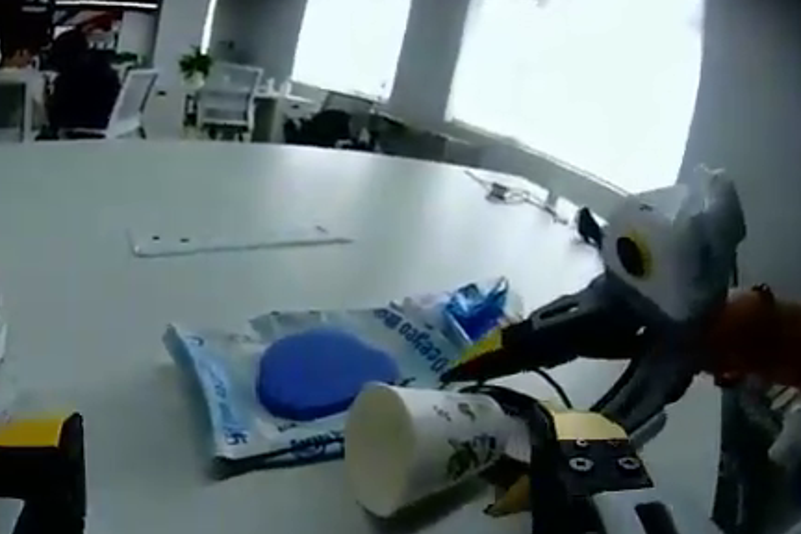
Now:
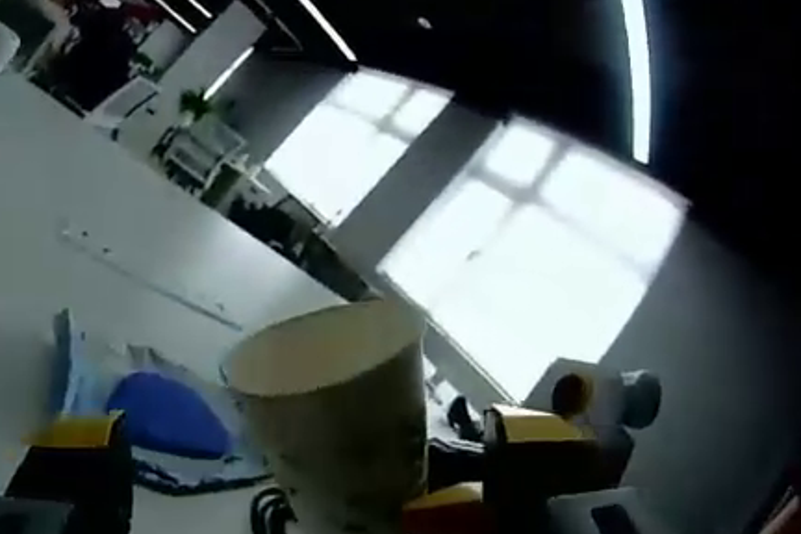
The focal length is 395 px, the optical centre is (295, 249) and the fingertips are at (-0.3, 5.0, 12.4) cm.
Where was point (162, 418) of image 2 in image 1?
[315, 378]
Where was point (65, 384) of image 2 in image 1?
[205, 401]
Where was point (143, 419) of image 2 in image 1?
[300, 390]
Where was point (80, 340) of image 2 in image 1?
[199, 346]
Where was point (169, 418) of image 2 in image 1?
[323, 373]
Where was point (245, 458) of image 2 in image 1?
[418, 375]
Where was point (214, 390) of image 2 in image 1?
[355, 318]
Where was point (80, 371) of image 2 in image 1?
[215, 378]
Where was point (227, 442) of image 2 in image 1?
[392, 366]
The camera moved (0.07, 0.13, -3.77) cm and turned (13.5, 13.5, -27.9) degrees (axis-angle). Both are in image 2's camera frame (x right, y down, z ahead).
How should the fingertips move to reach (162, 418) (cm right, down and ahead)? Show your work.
Match in image 1: (315, 378)
Lens distortion: too large to triangulate
Depth ≈ 26.5 cm
Right of the camera ≈ -10.1 cm
Down from the camera ≈ 12.7 cm
Offset = (right, down, depth) − fingertips = (-10.1, 12.7, 26.5) − (-0.3, 5.0, 12.4) = (-9.8, 7.7, 14.1) cm
Would the fingertips close on that exact spot? no
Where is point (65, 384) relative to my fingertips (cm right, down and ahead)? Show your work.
Match in image 1: (205, 401)
Lens distortion: too large to triangulate
Depth ≈ 21.1 cm
Right of the camera ≈ -14.8 cm
Down from the camera ≈ 8.7 cm
Offset = (right, down, depth) − fingertips = (-14.8, 8.7, 21.1) − (-0.3, 5.0, 12.4) = (-14.5, 3.7, 8.7) cm
Would the fingertips close on that exact spot? no
